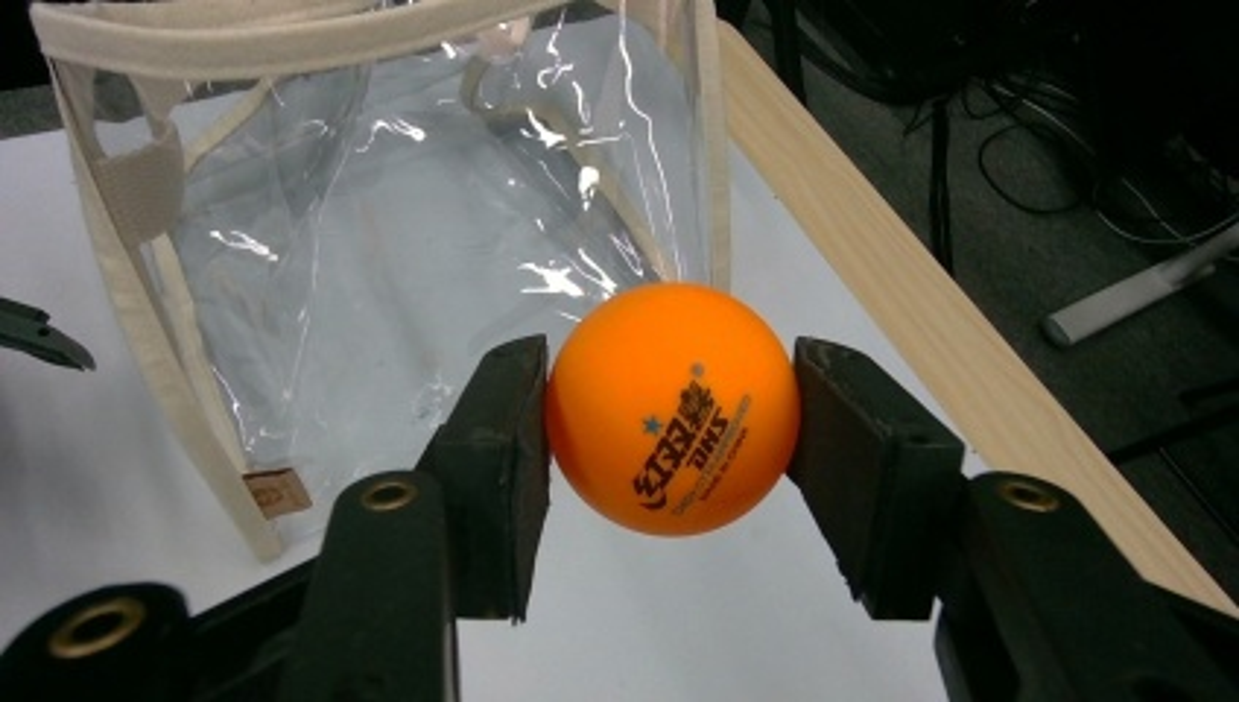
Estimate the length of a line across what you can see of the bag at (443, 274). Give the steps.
Physical size ≈ 24.1 cm
Opposite edges: (106, 281), (725, 269)
Size in pixels = √((725 - 106)² + (281 - 269)²) = 619 px
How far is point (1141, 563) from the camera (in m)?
0.368
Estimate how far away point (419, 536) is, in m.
0.061
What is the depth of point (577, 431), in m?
0.083
